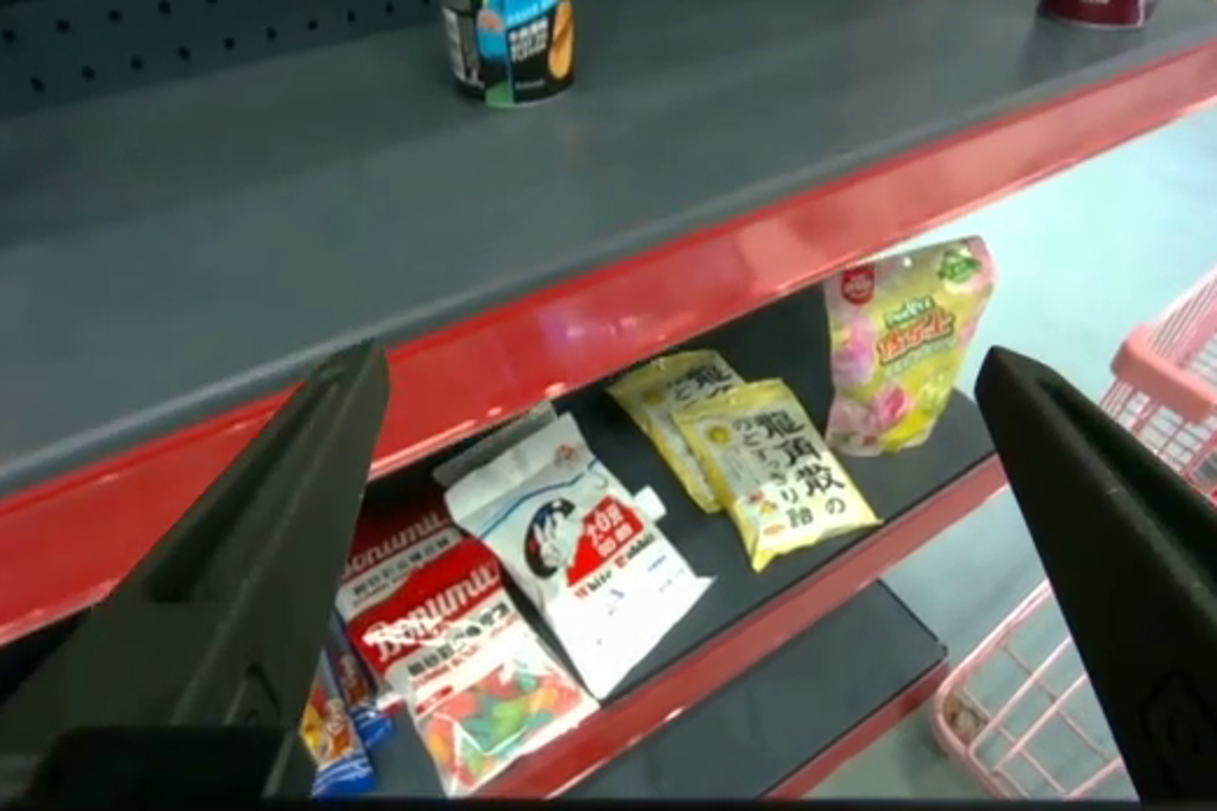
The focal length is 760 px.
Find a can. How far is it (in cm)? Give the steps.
Pixel: (488, 61)
Edge pixels: (446, 39), (572, 39)
Apparent size = 572 - 446 = 126 px
Real size ≈ 6.6 cm
Depth = focal length × real size / apparent size = 760 × 6.6 / 126 = 39.8 cm
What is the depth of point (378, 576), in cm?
64.6
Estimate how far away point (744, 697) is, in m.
0.997
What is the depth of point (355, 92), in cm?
42.1
